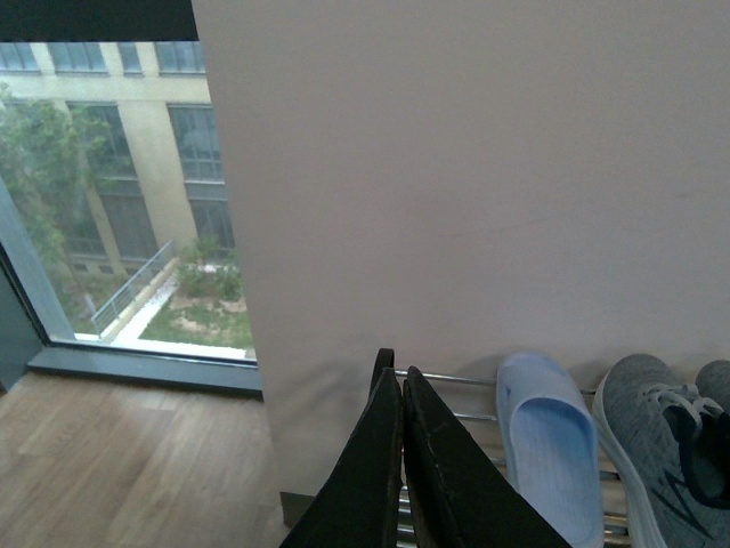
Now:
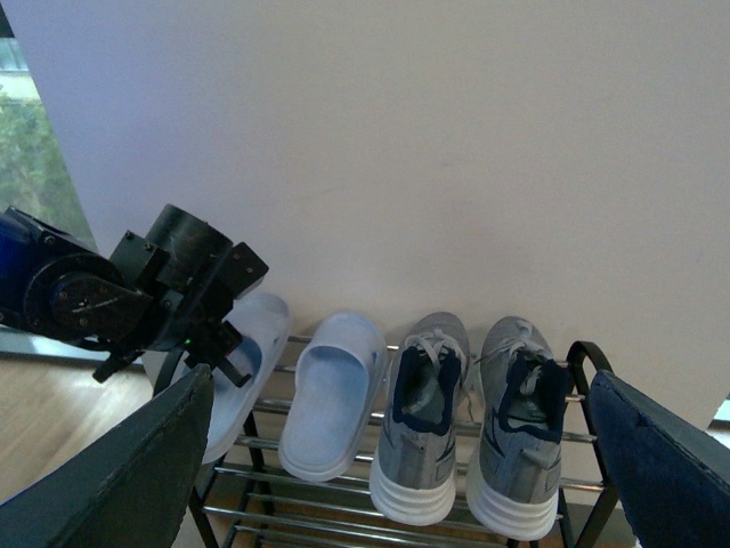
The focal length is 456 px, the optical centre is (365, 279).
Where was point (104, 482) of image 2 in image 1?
on the gripper
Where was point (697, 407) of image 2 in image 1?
hidden
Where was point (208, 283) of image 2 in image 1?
moved
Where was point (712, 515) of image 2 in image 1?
on the gripper
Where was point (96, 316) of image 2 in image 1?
moved
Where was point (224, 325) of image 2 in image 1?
moved
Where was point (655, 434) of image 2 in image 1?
on the gripper
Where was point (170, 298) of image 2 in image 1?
moved
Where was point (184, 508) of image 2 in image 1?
on the gripper
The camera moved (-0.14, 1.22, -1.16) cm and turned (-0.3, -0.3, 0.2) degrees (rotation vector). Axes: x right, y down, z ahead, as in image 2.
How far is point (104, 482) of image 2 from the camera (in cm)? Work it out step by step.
Same point in image 1: it moves with the camera, so can't triangulate
Depth by eye ≈ 6.5 cm
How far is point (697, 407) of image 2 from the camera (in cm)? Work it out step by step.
Same point in image 1: hidden, so can't triangulate
Depth by eye ≈ 62.2 cm
